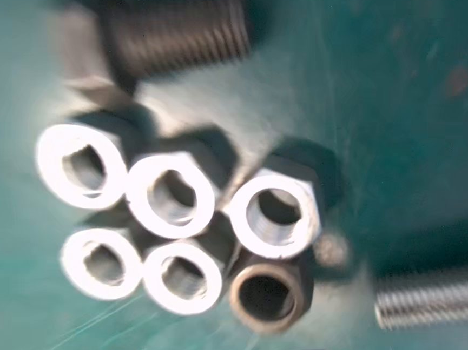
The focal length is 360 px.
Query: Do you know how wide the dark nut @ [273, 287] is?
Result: 24 mm
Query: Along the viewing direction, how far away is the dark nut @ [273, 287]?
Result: 110 mm
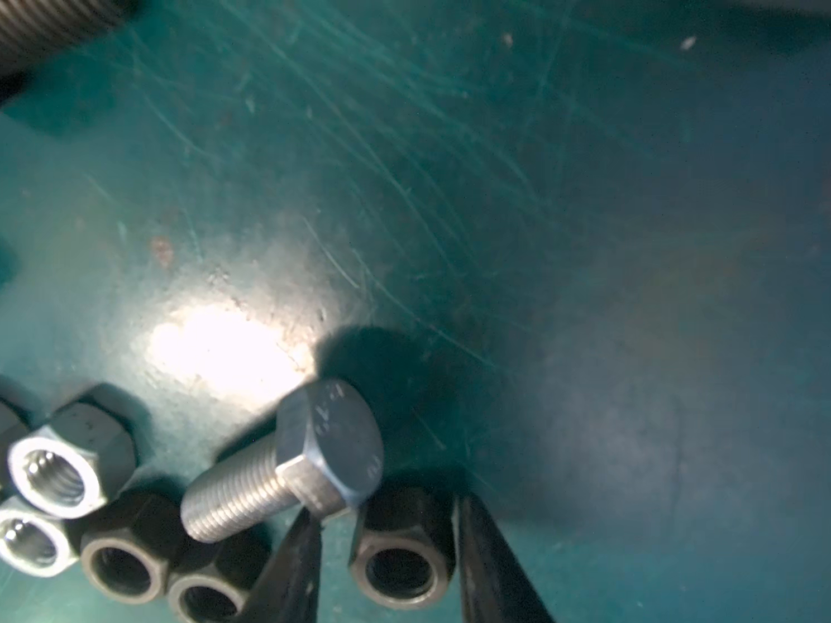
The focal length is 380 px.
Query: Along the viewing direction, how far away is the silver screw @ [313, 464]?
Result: 70 mm
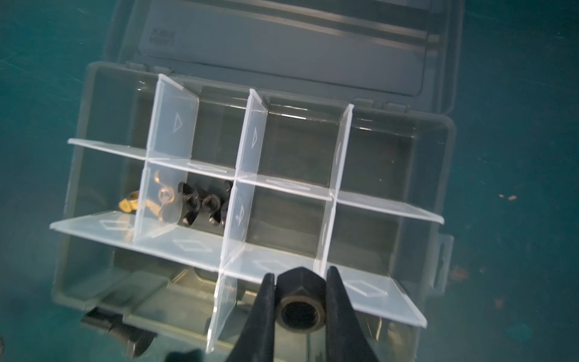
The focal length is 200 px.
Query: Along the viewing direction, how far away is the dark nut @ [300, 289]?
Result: 78 mm
